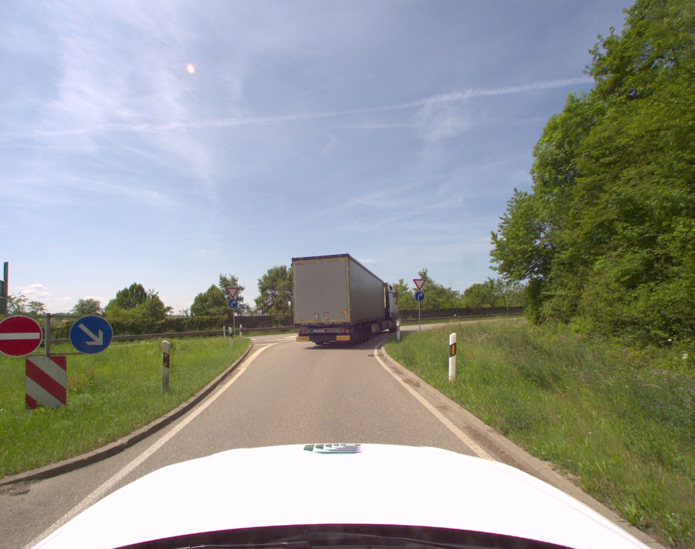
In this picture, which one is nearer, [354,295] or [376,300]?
[354,295]

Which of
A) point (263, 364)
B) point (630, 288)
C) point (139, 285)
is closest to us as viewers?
point (263, 364)

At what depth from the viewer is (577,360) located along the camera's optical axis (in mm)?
7405

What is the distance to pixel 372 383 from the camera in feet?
23.9

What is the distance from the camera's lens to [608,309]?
1268 cm

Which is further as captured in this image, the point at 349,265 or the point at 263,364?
the point at 349,265

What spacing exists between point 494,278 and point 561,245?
194 ft

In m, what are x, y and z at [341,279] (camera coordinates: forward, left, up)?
(14.70, 0.35, -0.27)

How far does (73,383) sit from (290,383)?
156 inches

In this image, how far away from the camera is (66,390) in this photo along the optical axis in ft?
16.3

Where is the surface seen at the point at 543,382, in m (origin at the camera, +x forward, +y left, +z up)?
(6.83, -3.73, -2.07)

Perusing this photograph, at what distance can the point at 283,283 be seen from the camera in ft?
151

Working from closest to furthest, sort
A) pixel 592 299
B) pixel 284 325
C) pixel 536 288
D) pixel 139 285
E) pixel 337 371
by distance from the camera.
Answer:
1. pixel 337 371
2. pixel 592 299
3. pixel 536 288
4. pixel 284 325
5. pixel 139 285

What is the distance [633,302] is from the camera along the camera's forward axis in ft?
38.4

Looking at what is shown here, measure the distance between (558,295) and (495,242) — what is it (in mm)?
5986

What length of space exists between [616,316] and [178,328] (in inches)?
1243

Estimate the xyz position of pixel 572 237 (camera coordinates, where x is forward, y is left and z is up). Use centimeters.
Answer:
(1712, -1025, 161)

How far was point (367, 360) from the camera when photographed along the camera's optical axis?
36.0 ft

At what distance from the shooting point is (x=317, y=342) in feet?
55.8

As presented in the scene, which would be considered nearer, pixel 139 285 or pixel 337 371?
pixel 337 371

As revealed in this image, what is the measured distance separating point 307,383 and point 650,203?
10007 millimetres

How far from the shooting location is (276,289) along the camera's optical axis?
49118 millimetres

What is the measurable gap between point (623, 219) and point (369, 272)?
1175 centimetres
